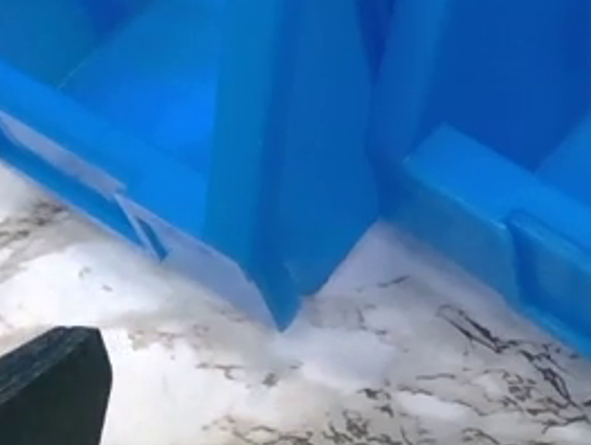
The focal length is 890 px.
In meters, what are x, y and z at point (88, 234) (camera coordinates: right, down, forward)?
(-0.062, 0.004, 0.274)

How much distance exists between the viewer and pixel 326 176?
0.656ft

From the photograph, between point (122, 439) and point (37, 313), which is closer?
point (122, 439)

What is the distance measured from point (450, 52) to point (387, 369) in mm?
86

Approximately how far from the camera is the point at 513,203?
18.0cm

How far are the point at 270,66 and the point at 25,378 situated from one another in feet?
0.24

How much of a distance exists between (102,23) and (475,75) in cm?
16.1

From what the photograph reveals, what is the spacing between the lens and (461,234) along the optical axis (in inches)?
7.80

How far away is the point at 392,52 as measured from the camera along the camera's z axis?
0.612 ft

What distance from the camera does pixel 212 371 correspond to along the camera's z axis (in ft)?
0.78

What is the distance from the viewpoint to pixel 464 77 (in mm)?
192

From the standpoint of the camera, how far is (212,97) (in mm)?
290

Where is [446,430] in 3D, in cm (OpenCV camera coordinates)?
(3.7, 5.1, 21.4)

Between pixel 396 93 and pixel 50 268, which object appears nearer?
pixel 396 93

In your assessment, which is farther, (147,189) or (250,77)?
(147,189)

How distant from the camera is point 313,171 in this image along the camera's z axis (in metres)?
0.19

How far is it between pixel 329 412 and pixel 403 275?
43 millimetres

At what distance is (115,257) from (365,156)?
0.311 ft

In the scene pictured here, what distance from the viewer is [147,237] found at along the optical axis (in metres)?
0.22

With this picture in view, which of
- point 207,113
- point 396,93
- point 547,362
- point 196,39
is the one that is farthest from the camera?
point 196,39

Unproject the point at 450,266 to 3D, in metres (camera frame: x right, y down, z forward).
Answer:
(0.043, 0.012, 0.238)

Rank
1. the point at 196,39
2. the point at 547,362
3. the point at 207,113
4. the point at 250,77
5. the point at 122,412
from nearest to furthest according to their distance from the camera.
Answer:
the point at 250,77 → the point at 547,362 → the point at 122,412 → the point at 207,113 → the point at 196,39

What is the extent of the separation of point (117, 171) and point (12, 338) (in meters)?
0.08
